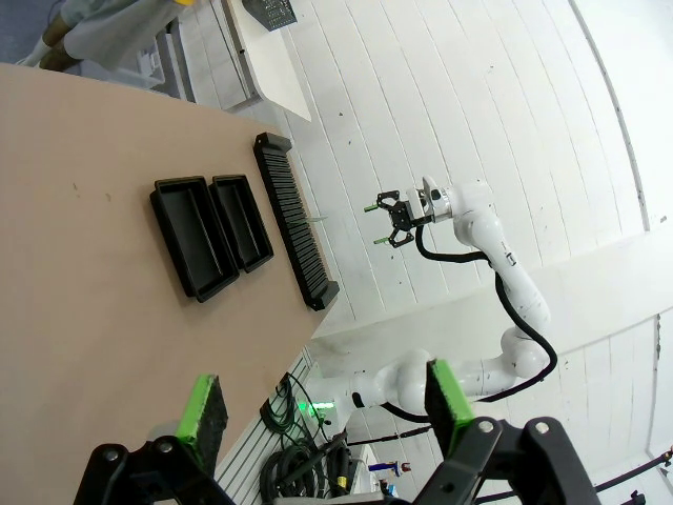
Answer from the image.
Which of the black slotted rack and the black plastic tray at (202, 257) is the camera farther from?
the black slotted rack
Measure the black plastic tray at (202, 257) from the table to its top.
25 mm
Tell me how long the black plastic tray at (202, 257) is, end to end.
191 mm
